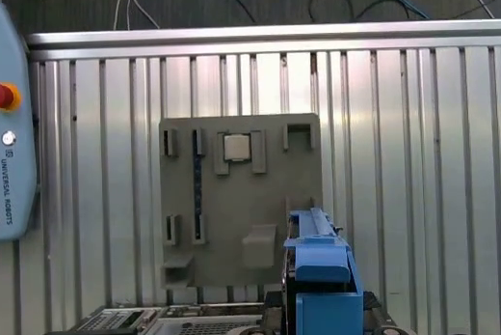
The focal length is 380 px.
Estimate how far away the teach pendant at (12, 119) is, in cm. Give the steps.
True size ≈ 26.7 cm
Endpoints: (12, 22), (12, 239)
Apparent size = 239 - 22 = 217 px
Distance from the camera = focal length · true size / apparent size = 380 · 26.7 / 217 = 46.8 cm
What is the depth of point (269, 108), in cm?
50.6
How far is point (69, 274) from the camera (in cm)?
49.7
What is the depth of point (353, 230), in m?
0.504
